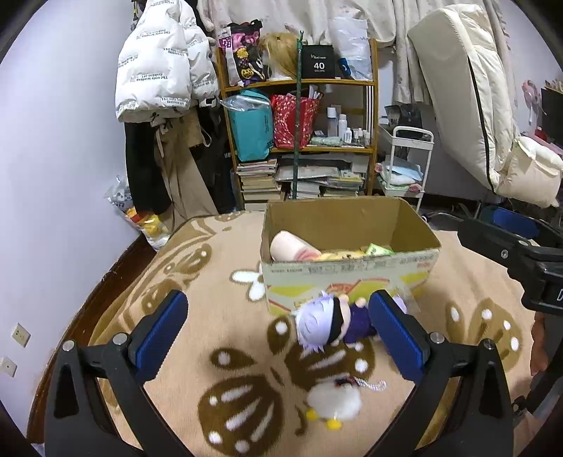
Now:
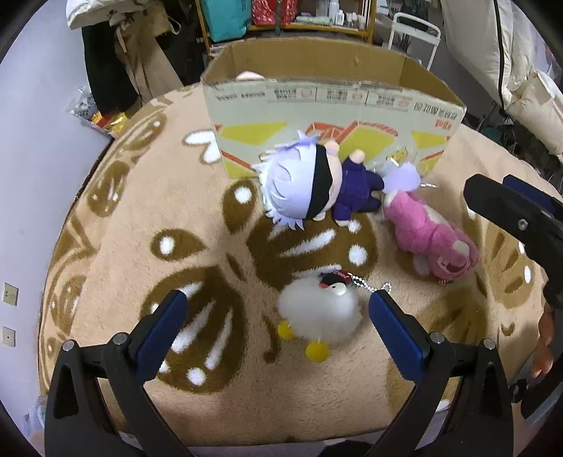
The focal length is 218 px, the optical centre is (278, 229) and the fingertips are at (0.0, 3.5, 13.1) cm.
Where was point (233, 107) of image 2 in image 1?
[281, 276]
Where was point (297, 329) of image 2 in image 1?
[320, 413]
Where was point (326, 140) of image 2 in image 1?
[339, 293]
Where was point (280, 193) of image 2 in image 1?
[309, 331]
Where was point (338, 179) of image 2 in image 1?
[347, 319]
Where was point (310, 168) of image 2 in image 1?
[330, 315]
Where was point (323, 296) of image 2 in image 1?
[338, 392]
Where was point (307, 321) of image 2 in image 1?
[327, 408]
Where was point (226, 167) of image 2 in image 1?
[269, 308]
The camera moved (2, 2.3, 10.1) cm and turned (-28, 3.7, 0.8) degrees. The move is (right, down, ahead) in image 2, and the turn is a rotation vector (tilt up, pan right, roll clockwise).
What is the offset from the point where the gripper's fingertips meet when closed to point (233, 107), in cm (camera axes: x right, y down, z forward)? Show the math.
Match in image 1: (281, 276)
Lens distortion: too large to triangulate
Depth by eye: about 14.1 cm
Right of the camera: about -3.3 cm
Down from the camera: about -9.1 cm
From the fingertips = (right, down, depth) - fingertips = (-3.3, -9.1, 14.1) - (0.0, 3.5, 13.1) = (-3.3, -12.6, 1.0) cm
Between the fingers? no
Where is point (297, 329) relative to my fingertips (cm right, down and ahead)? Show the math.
Match in image 1: (320, 413)
Lens distortion: too large to triangulate
Depth by eye: about 13.9 cm
Right of the camera: about 1.3 cm
Down from the camera: about 6.9 cm
From the fingertips = (right, down, depth) - fingertips = (1.3, 6.9, 13.9) - (0.0, 3.5, 13.1) = (1.3, 3.4, 0.8) cm
Between the fingers? no
